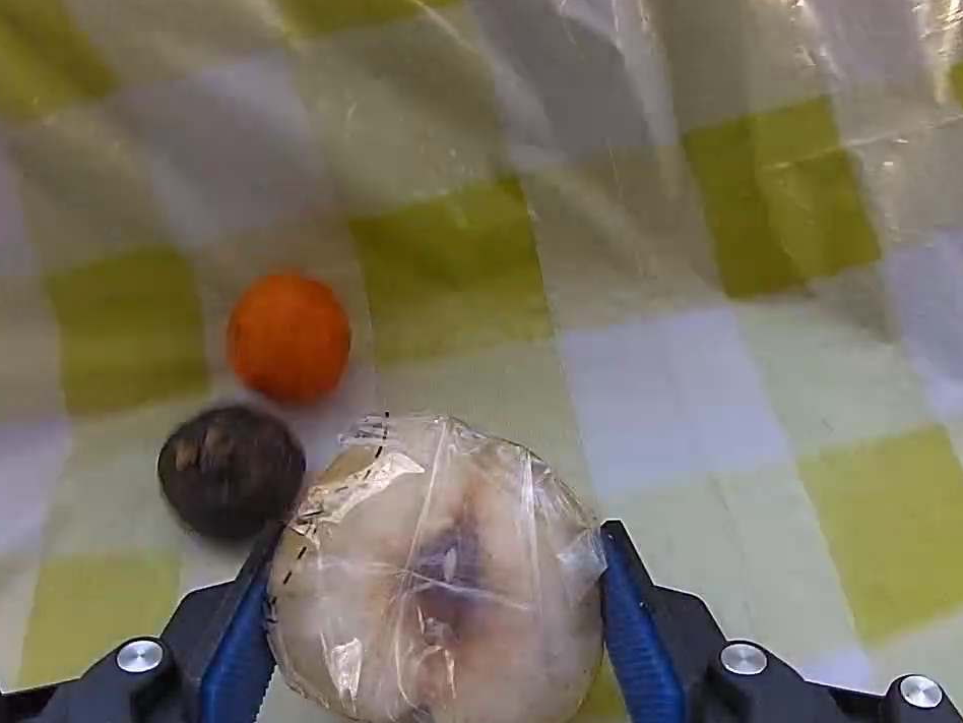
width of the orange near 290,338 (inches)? 1.5 inches
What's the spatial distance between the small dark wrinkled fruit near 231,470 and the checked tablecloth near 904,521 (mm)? 186 millimeters
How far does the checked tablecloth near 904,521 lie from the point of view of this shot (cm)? 13.7 centimeters
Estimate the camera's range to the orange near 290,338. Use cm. 18.2 centimeters
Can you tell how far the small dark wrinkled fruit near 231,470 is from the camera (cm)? 15.9 centimeters
